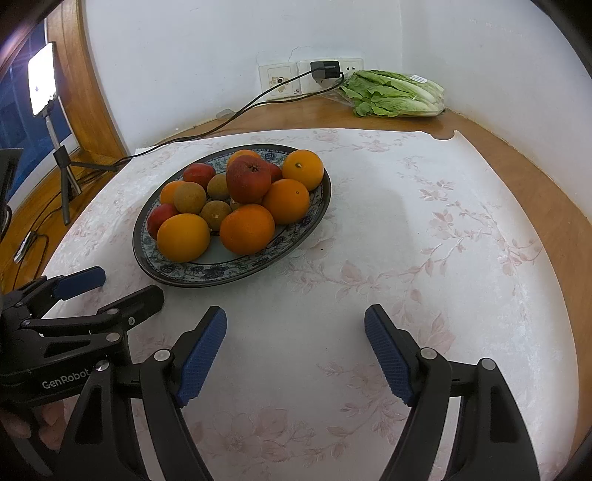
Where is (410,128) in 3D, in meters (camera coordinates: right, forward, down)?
(0.185, 0.297, -0.193)

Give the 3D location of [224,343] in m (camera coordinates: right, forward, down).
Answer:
(-0.041, 0.120, 0.054)

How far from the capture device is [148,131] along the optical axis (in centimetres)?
37.2

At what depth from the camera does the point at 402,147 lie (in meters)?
0.238

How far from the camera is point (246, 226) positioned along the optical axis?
13.3 centimetres

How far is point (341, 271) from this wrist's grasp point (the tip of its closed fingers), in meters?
0.038

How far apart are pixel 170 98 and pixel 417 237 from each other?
1.657 feet

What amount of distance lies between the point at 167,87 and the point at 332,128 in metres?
0.355

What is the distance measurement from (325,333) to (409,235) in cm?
9.5

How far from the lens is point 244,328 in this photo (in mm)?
125

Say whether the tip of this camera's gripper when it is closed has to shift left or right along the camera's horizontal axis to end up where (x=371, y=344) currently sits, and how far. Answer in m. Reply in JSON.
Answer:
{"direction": "right", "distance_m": 0.037}

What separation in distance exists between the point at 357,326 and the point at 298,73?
0.525 metres

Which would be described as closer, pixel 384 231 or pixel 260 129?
pixel 384 231

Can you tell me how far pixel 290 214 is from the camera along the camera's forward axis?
14.8 centimetres

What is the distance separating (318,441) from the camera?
8.2cm

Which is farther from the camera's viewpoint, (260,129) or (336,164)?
(260,129)

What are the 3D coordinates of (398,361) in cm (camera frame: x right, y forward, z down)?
(3.8, 7.2, 4.2)

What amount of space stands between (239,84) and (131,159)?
0.902 feet

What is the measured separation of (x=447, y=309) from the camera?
115mm

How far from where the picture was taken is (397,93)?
302 millimetres

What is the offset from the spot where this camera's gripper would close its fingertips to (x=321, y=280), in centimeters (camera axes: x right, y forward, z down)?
(1.5, 1.2, -1.7)

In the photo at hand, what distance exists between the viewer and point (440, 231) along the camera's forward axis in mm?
151

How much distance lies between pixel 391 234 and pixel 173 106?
1.589 ft

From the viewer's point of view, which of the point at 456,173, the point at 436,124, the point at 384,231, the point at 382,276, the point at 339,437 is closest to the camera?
the point at 339,437

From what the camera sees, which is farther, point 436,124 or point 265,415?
point 436,124

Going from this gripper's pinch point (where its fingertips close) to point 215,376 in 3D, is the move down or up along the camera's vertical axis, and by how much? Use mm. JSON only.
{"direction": "down", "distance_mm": 35}

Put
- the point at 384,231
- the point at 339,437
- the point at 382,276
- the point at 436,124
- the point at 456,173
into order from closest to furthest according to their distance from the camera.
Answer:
the point at 339,437
the point at 382,276
the point at 384,231
the point at 456,173
the point at 436,124
